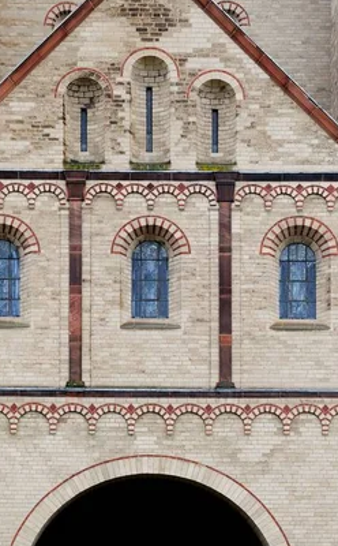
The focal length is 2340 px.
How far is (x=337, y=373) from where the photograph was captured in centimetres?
4214

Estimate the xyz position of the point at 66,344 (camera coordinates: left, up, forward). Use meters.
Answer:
(1.85, -1.28, 42.07)

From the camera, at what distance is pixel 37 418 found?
41673mm

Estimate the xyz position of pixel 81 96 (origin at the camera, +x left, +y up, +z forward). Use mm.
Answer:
(1621, 3254, 43170)

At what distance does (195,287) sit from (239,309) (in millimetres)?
881

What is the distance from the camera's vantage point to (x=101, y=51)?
1694 inches

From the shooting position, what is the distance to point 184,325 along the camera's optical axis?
4227cm

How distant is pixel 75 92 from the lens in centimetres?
4314

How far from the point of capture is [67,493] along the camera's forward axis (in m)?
41.6

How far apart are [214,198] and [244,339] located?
8.56 feet

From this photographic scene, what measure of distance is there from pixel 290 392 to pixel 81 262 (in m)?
4.44

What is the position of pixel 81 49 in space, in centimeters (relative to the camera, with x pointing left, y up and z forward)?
(161, 409, 4300)

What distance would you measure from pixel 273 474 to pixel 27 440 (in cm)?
440

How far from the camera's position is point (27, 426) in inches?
1639

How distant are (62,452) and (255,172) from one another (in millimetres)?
6176

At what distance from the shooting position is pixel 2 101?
140 feet

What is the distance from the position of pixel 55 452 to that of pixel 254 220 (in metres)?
5.55

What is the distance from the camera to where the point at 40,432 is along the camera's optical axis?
41614 mm
